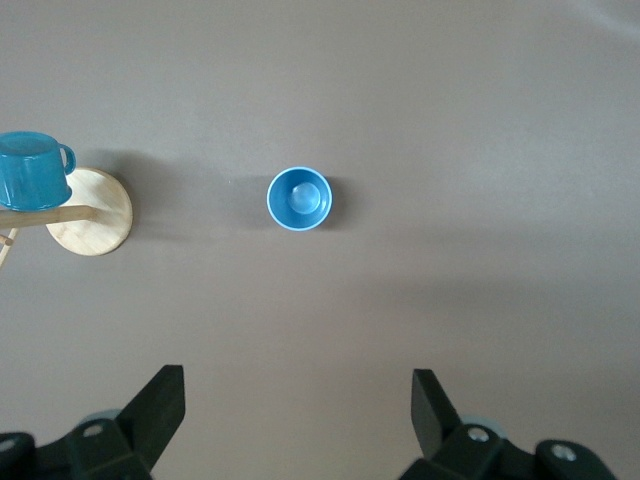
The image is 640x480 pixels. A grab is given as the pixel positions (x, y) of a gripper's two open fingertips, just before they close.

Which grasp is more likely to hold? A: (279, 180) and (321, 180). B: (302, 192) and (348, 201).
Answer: B

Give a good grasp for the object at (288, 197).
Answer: [[292, 232], [329, 178]]

